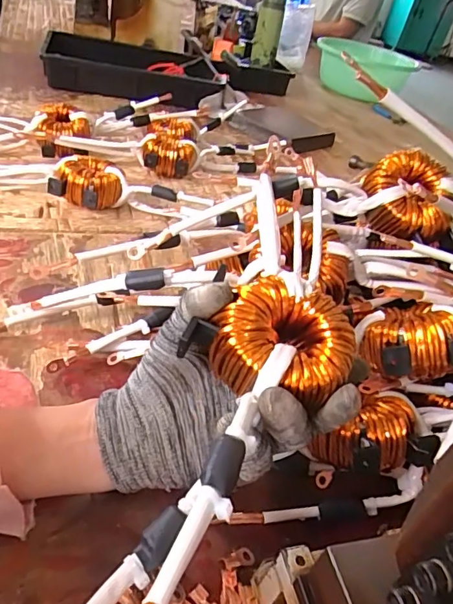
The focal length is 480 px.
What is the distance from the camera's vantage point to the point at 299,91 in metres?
1.345

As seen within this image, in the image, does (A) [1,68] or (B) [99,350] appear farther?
(A) [1,68]

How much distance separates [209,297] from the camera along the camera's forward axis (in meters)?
0.269

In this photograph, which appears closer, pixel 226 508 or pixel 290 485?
pixel 226 508

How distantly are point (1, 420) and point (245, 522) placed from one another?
17.3cm

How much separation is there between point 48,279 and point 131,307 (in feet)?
0.297

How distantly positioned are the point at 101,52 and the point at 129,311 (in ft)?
2.823

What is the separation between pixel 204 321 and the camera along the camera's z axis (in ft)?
0.900

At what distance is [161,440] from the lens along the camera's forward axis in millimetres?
275

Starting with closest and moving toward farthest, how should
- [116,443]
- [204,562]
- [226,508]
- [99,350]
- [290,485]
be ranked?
1. [226,508]
2. [116,443]
3. [204,562]
4. [290,485]
5. [99,350]

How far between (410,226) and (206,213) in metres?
0.170

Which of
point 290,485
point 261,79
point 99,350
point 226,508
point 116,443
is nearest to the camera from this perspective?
point 226,508

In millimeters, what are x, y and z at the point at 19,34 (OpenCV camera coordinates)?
(-520, -673, 1212)

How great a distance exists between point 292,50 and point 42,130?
1.046 metres

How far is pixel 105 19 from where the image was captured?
44.17 inches

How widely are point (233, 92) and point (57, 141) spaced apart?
1.591 ft

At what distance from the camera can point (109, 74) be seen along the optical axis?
0.926m

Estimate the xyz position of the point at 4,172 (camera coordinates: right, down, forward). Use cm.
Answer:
(-27.4, -16.0, 59.5)

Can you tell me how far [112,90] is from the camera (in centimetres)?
94.8

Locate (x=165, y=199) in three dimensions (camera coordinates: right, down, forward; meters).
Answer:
(-0.078, -0.130, 0.613)

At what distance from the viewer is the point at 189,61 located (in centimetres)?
111.7

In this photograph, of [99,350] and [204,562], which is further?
[99,350]

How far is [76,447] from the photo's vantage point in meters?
0.282
